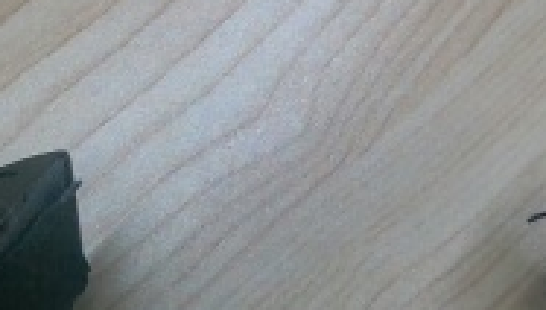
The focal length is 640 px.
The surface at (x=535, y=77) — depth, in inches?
That's 4.8 in.
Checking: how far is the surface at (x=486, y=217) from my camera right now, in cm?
Somewhere near 10.6 cm.
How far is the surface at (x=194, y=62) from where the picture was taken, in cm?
That's 12.1 cm.
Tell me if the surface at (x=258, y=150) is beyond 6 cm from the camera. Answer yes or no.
Yes
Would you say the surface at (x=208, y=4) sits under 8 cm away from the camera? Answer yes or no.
No
